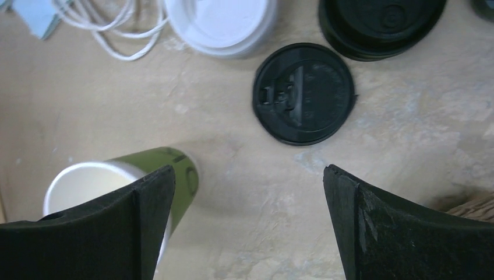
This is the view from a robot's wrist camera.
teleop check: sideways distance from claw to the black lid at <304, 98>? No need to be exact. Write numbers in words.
right two inches
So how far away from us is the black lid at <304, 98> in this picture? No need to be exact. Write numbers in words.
nine inches
